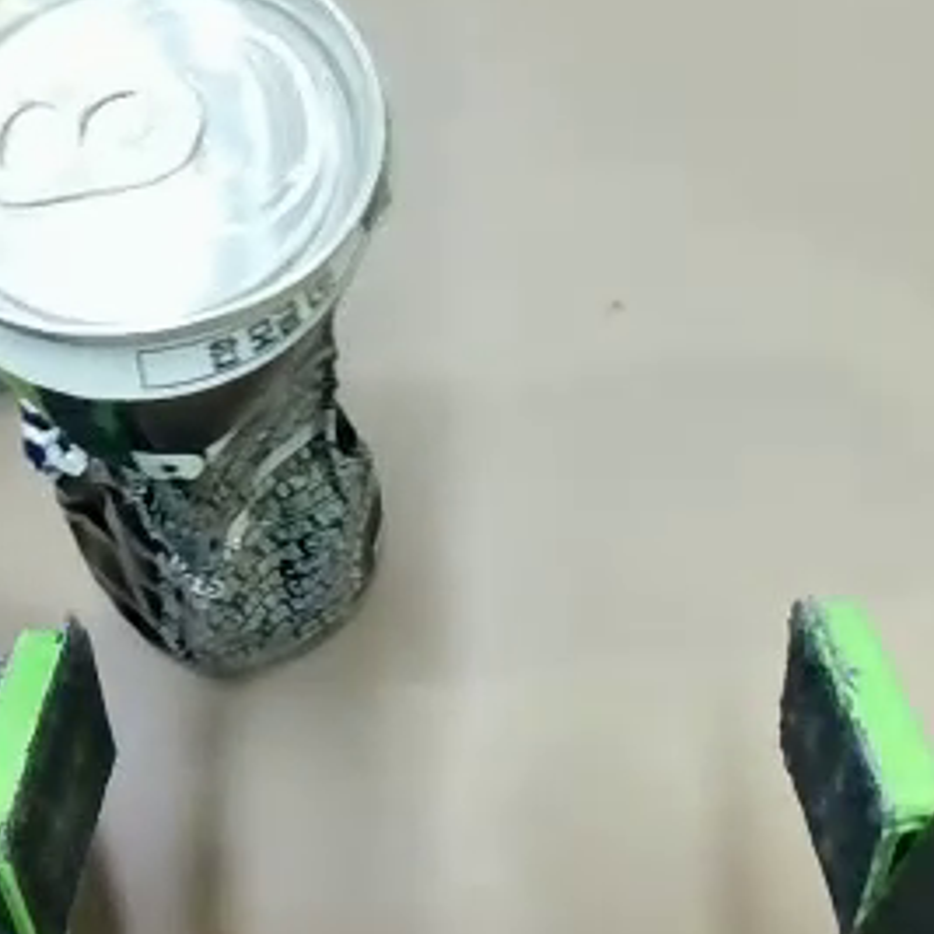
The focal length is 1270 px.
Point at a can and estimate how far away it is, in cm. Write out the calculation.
Location: (138, 145)
Endpoints: (12, 382), (387, 194)
Apparent size = √((387 - 12)² + (382 - 194)²) = 419 px
Actual size ≈ 4.3 cm
Distance = focal length × actual size / apparent size = 1270 × 4.3 / 419 = 13.0 cm
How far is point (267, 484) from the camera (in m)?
0.188
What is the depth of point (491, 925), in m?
0.207
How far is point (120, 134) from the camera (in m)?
0.131
